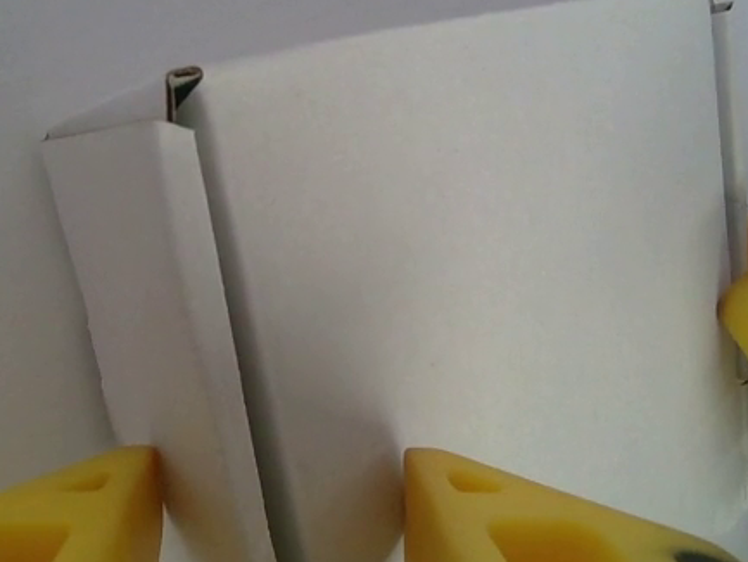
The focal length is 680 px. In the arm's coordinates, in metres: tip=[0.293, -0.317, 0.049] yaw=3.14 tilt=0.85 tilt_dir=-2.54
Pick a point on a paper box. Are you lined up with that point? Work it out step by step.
Paper box: at (446, 234)
Spot straight below the gripper: (291, 481)
Error right in the image ≈ 0.021 m
Error up in the image ≈ 0.034 m
Image right, in the arm's axes = (cos(yaw), sin(yaw)) = (cos(3.14), sin(3.14)) = (-1.000, 0.002)
Image up, in the arm's axes = (-sin(yaw), cos(yaw)) = (-0.002, -1.000)
Move = error right * image right + error up * image up = 0.021 * (-1.000, 0.002) + 0.034 * (-0.002, -1.000) = (-0.021, -0.034) m
Goal = tip + move = (0.293, -0.317) + (-0.021, -0.034) = (0.272, -0.351) m
Distance to move = sqrt((-0.021)^2 + (-0.034)^2) = 0.040 m
Lined up (within 0.02 m)? 0.040 >= 0.02, so no
